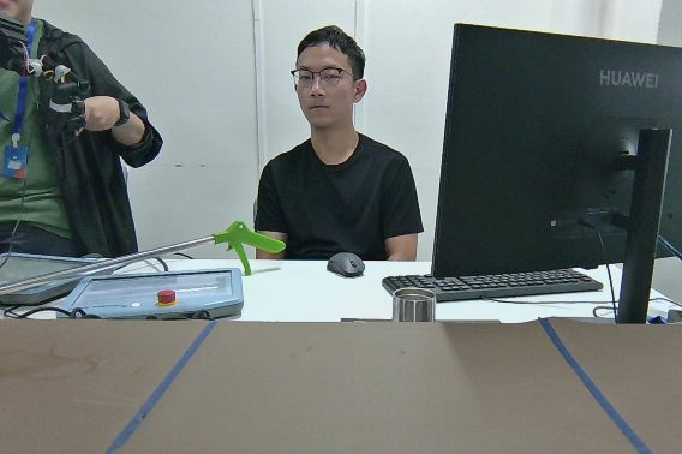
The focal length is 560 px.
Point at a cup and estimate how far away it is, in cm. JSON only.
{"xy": [412, 303], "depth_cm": 70.7}
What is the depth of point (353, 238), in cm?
152.6
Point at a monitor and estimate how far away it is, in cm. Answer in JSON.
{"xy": [550, 113], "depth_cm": 71.9}
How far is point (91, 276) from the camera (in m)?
1.07
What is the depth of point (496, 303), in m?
1.07
